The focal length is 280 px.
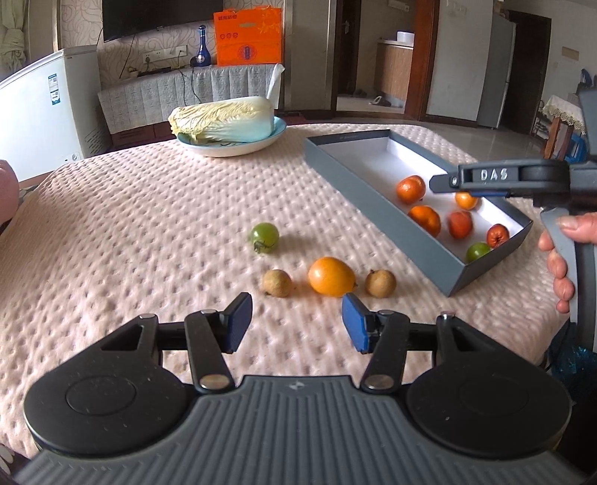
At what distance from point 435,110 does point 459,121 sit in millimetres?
402

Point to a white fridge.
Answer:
[37,112]

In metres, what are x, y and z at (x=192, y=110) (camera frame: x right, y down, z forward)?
(-0.191, -0.223, 0.445)

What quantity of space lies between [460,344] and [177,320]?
0.664 feet

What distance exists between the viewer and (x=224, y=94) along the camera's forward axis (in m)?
1.553

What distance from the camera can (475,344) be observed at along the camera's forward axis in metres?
0.071

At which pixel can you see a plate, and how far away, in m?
(231, 147), 0.414 m

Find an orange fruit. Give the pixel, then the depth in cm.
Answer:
(331, 276), 21.6 cm

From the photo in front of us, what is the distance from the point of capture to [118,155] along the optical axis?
47.9cm

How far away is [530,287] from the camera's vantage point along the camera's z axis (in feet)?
0.724

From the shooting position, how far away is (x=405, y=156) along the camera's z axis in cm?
44.7

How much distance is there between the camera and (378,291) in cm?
22.0

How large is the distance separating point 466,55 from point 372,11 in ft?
4.475

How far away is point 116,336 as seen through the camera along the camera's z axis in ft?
0.246

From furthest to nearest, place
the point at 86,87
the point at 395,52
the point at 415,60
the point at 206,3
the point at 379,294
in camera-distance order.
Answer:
1. the point at 395,52
2. the point at 415,60
3. the point at 206,3
4. the point at 86,87
5. the point at 379,294

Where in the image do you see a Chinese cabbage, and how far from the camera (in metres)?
(224, 118), 0.439 metres

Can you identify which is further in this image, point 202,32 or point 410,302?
point 202,32

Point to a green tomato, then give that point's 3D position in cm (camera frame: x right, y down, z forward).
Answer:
[264, 237], at (-3.1, 0.3, 26.0)

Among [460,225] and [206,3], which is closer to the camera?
[460,225]

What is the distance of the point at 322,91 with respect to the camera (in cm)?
206.9

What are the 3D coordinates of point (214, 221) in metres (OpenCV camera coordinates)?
(-0.095, -0.014, 0.309)

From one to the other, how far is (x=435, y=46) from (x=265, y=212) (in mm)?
2698
